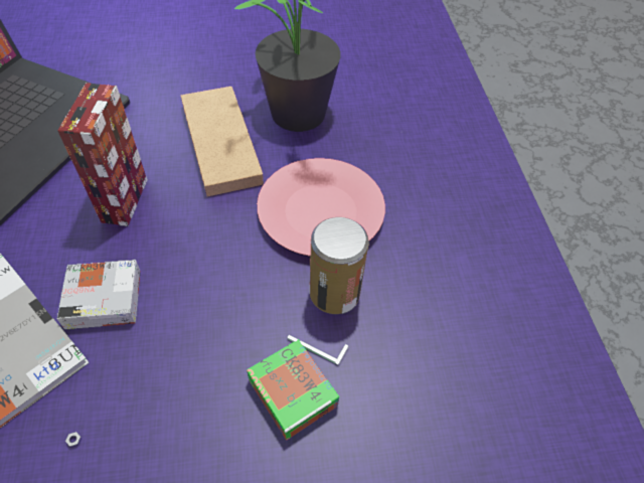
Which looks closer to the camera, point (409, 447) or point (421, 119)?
point (409, 447)

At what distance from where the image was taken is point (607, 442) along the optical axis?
0.614 m

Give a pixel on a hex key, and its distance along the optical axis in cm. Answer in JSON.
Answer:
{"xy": [321, 353], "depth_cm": 66.1}

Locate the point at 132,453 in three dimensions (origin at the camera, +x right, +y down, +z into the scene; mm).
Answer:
(-204, 228, 591)

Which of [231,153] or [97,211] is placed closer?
[97,211]

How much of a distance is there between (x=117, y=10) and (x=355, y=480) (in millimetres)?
981

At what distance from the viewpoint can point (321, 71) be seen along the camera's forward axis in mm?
807

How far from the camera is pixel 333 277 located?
62.7 centimetres

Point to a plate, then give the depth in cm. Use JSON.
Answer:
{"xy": [317, 200], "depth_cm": 80.7}

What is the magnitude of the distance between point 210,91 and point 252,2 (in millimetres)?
184

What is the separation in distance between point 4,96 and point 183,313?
1.735ft

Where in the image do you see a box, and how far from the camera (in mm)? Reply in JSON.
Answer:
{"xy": [105, 153], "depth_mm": 677}

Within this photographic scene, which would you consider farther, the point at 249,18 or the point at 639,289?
the point at 639,289

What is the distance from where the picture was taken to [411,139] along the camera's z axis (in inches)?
35.29

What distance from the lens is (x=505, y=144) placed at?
35.28 inches

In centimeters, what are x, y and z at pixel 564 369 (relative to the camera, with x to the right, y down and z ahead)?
(29.2, 15.5, 66.4)

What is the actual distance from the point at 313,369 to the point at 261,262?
184mm

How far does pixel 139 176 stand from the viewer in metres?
0.793

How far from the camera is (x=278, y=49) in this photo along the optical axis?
0.836 meters

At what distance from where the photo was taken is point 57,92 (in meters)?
0.920
